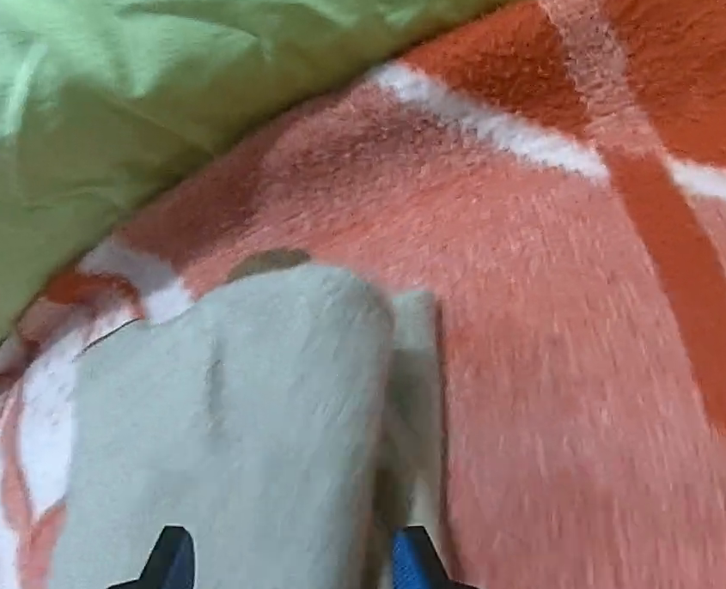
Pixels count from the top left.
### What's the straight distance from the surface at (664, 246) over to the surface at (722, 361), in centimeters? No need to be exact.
5

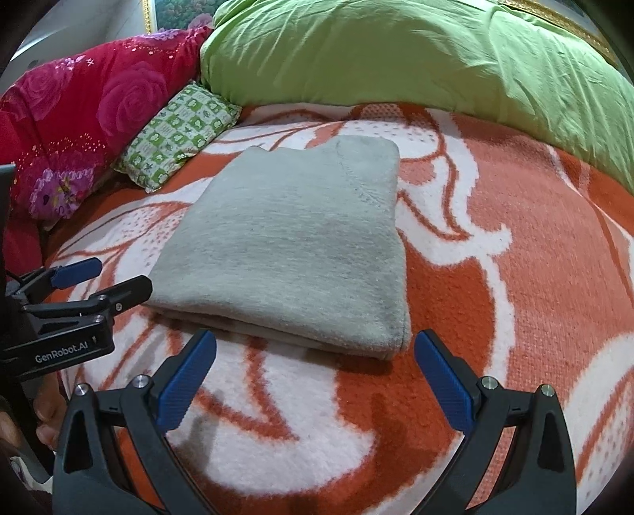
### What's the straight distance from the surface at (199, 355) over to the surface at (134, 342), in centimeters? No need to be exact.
15

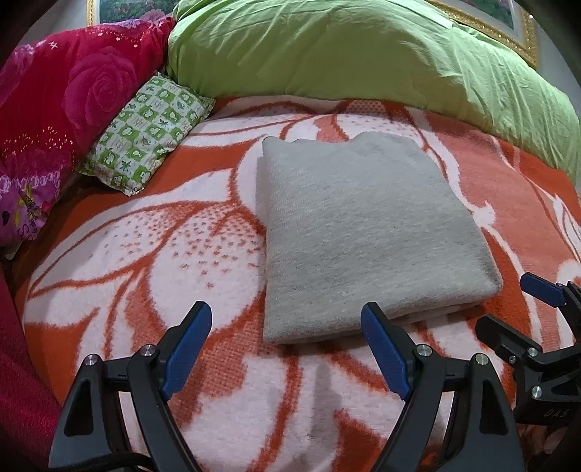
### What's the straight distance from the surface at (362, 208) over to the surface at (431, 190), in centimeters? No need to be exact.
10

